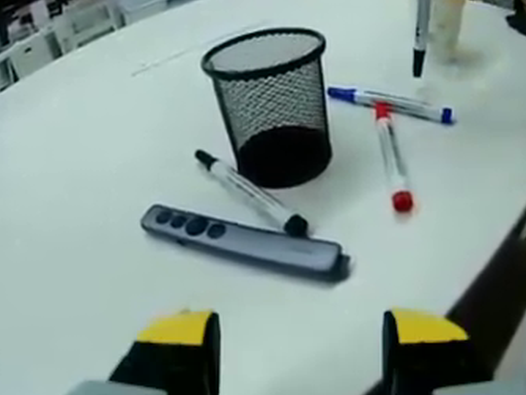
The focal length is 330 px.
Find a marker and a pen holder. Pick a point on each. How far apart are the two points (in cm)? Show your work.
Marker: at (285, 219), depth ~ 21.2 cm
Pen holder: at (265, 73), depth ~ 19.4 cm
Gap in the image plane ~ 9.2 cm
Depth gap = 21.2 - 19.4 = 1.8 cm
Straight-line distance = sqrt(gap in the image plane**2 + depth gap**2) = sqrt(9.2**2 + 1.8**2) = 9.4 cm
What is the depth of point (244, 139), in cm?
23.2
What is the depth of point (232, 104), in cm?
21.6
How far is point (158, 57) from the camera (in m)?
0.583
